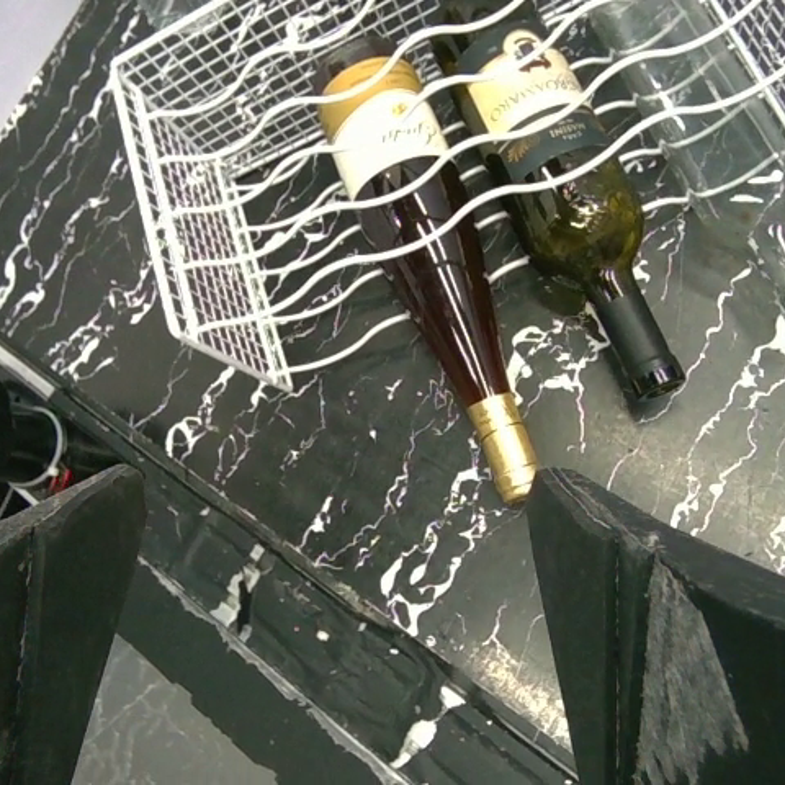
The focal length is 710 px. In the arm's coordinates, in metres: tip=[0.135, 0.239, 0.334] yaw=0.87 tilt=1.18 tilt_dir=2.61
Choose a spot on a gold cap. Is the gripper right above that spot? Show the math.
Gold cap: at (501, 429)
Spot straight below the gripper: (542, 558)
Error right in the image ≈ -0.014 m
Error up in the image ≈ 0.074 m
Image right, in the arm's axes = (cos(yaw), sin(yaw)) = (cos(0.87), sin(0.87)) = (0.645, 0.764)
Image up, in the arm's axes = (-sin(yaw), cos(yaw)) = (-0.764, 0.645)
Move = error right × image right + error up × image up = -0.014 × (0.645, 0.764) + 0.074 × (-0.764, 0.645) = (-0.066, 0.037) m
Goal = tip + move = (0.135, 0.239) + (-0.066, 0.037) = (0.069, 0.276) m
Distance to move = √((-0.066)² + 0.037²) = 0.076 m
Lined up (within 0.02 m)? 0.076 ≥ 0.02, so no
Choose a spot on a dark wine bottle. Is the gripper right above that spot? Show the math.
Dark wine bottle: at (390, 138)
Spot straight below the gripper: (542, 558)
Error right in the image ≈ -0.065 m
Error up in the image ≈ 0.257 m
Image right, in the arm's axes = (cos(yaw), sin(yaw)) = (cos(0.87), sin(0.87)) = (0.645, 0.764)
Image up, in the arm's axes = (-sin(yaw), cos(yaw)) = (-0.764, 0.645)
Move = error right × image right + error up × image up = -0.065 × (0.645, 0.764) + 0.257 × (-0.764, 0.645) = (-0.238, 0.116) m
Goal = tip + move = (0.135, 0.239) + (-0.238, 0.116) = (-0.103, 0.355) m
Distance to move = √((-0.238)² + 0.116²) = 0.265 m
Lined up (within 0.02 m)? 0.265 ≥ 0.02, so no
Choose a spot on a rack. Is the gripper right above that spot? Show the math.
Rack: at (273, 278)
Spot straight below the gripper: (542, 558)
Error right in the image ≈ -0.189 m
Error up in the image ≈ 0.216 m
Image right, in the arm's axes = (cos(yaw), sin(yaw)) = (cos(0.87), sin(0.87)) = (0.645, 0.764)
Image up, in the arm's axes = (-sin(yaw), cos(yaw)) = (-0.764, 0.645)
Move = error right × image right + error up × image up = -0.189 × (0.645, 0.764) + 0.216 × (-0.764, 0.645) = (-0.287, -0.005) m
Goal = tip + move = (0.135, 0.239) + (-0.287, -0.005) = (-0.152, 0.234) m
Distance to move = √((-0.287)² + (-0.005)²) = 0.287 m
Lined up (within 0.02 m)? 0.287 ≥ 0.02, so no
